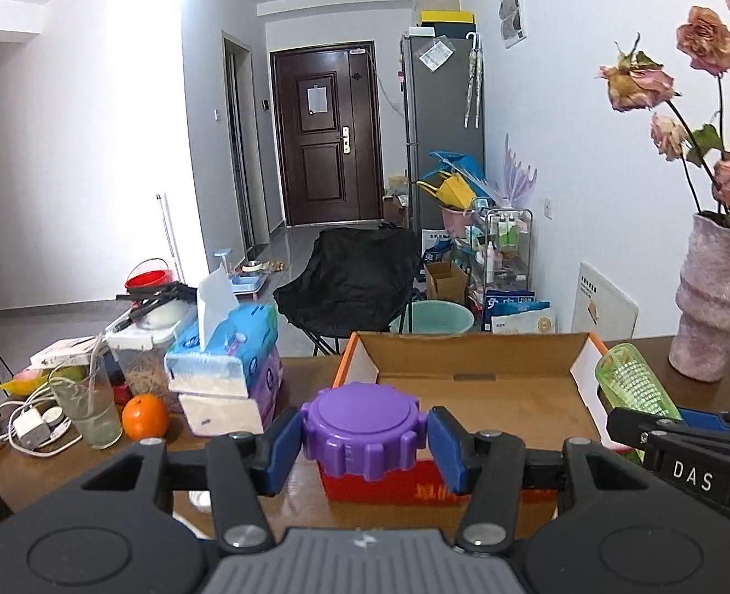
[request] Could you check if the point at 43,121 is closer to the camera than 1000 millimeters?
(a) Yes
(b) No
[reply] (b)
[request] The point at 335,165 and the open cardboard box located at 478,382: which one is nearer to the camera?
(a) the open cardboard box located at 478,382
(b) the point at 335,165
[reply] (a)
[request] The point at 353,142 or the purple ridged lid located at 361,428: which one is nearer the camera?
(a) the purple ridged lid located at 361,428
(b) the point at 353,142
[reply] (a)
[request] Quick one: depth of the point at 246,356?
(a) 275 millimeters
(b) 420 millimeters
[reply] (b)
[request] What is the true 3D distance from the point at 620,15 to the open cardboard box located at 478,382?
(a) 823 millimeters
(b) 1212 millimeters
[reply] (b)
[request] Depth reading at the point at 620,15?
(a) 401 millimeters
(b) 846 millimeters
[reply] (b)
